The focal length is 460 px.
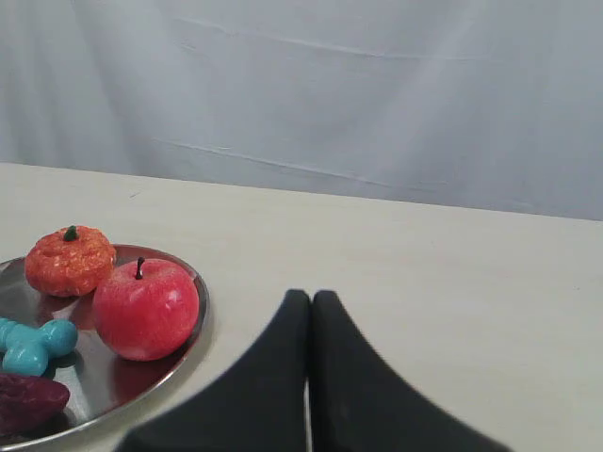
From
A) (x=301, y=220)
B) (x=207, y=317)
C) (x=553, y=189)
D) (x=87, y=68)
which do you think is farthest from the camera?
(x=87, y=68)

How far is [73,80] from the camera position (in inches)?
45.79

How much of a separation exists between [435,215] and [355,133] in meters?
0.466

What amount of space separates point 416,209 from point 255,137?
57.1cm

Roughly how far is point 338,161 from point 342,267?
61.4cm

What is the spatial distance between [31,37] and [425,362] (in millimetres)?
1184

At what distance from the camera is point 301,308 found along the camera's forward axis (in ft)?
0.337

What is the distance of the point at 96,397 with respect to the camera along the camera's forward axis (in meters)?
0.352

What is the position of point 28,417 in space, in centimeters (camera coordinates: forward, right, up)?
(31.6, -18.4, -14.2)

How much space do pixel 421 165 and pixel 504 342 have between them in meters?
0.693

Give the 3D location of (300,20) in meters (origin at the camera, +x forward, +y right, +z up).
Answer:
(1.021, -0.002, 0.411)

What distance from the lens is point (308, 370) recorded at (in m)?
0.101

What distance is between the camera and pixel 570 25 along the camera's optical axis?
888 mm

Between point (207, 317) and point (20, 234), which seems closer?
point (207, 317)

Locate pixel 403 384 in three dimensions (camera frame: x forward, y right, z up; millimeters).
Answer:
(76, 17, -29)

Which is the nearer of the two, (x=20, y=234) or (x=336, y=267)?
(x=336, y=267)

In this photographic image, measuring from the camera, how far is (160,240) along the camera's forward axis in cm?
58.5

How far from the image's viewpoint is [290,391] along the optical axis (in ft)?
0.231

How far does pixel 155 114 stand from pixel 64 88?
0.241 metres

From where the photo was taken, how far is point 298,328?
0.094 metres

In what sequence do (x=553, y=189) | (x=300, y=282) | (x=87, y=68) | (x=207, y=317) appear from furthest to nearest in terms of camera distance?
(x=87, y=68)
(x=553, y=189)
(x=300, y=282)
(x=207, y=317)

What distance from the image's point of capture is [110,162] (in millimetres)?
1241

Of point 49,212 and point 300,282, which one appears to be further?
point 49,212
